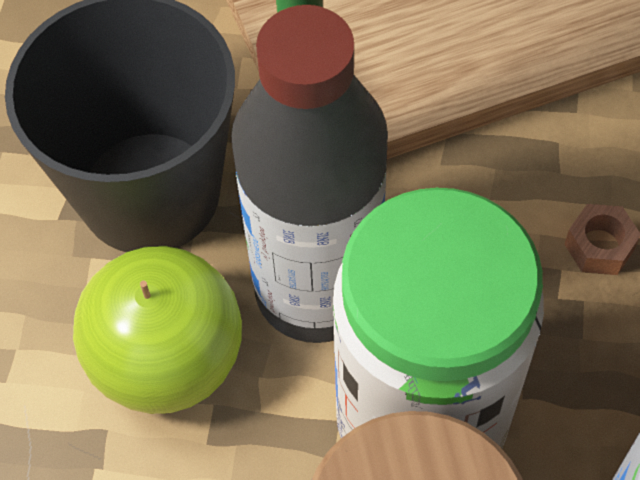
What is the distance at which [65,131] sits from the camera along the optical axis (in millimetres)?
532

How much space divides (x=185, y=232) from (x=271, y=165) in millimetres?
126

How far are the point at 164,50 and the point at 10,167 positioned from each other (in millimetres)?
96

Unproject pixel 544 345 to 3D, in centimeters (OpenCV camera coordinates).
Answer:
(9.1, 4.3, 51.9)

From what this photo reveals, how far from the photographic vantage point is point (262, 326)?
526mm

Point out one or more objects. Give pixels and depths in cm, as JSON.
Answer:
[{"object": "nut", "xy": [609, 224], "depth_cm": 53.8}, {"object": "jar", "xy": [436, 311], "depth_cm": 38.5}]

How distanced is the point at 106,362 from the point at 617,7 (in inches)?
11.28

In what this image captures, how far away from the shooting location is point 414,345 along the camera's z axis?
38.0 centimetres

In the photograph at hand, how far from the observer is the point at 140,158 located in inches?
22.10

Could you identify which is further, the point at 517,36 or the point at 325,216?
the point at 517,36

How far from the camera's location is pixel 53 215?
21.78 inches

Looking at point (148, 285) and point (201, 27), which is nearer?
point (148, 285)

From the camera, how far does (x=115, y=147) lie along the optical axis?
564 millimetres

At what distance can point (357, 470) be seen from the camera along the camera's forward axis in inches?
15.16

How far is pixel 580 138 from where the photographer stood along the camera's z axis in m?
0.566

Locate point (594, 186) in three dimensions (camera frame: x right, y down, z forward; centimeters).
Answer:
(11.9, -2.3, 55.4)

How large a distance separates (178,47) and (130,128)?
58 millimetres

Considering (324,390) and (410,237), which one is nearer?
(410,237)
